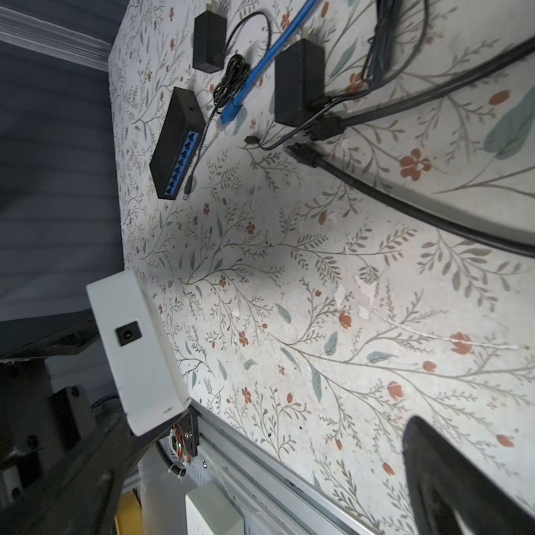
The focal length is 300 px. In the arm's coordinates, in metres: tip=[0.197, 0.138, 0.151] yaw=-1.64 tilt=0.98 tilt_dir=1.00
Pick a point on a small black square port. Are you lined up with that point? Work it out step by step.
Small black square port: at (127, 333)
Spot straight below the gripper: (447, 342)
Offset right in the picture ~ -0.074 m
Offset up in the picture ~ 0.017 m
Picture right, in the arm's axes = (cos(yaw), sin(yaw)) = (cos(-1.64), sin(-1.64)) = (-0.069, -0.998)
Picture up, in the arm's axes = (-sin(yaw), cos(yaw)) = (0.998, -0.069)
Move = offset right * picture right + offset up * picture up = -0.074 * (-0.069, -0.998) + 0.017 * (0.998, -0.069) = (0.022, 0.073) m
Target = tip + move = (0.197, 0.138) + (0.022, 0.073) = (0.219, 0.211) m
Distance to move = sqrt(0.022**2 + 0.073**2) = 0.076 m
Lined up (within 0.02 m)? 0.076 >= 0.02, so no
